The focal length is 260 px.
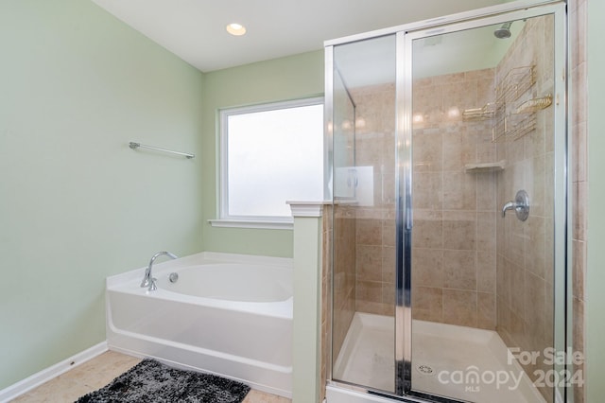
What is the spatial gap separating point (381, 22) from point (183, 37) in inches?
64.4

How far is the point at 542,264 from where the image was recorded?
4.23 feet

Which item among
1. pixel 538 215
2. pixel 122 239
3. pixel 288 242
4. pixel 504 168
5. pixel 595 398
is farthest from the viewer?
pixel 288 242

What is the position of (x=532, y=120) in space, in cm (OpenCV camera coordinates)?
(124, -44, 139)

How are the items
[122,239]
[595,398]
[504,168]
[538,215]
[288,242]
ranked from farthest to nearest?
1. [288,242]
2. [122,239]
3. [504,168]
4. [538,215]
5. [595,398]

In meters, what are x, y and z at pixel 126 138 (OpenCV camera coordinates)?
(-1.39, -0.50, 2.03)

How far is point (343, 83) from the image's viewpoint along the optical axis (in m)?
1.73

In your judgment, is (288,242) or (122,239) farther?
(288,242)

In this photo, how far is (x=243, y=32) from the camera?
6.97 ft

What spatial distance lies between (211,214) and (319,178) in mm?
1255

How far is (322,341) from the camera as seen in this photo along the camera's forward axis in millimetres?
1354

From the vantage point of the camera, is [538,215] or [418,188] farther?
[418,188]

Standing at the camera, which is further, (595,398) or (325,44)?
(325,44)

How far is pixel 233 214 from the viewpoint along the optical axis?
281 cm

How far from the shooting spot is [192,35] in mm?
2162

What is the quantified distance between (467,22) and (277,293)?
2235 millimetres

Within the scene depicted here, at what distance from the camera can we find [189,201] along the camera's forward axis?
265 cm

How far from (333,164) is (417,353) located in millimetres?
1236

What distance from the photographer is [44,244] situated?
1560mm

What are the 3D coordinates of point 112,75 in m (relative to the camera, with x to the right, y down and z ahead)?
(-1.42, -0.95, 1.93)

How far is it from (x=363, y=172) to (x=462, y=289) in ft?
3.82

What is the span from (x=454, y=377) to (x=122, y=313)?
2.21 metres

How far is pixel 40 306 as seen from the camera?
154 centimetres
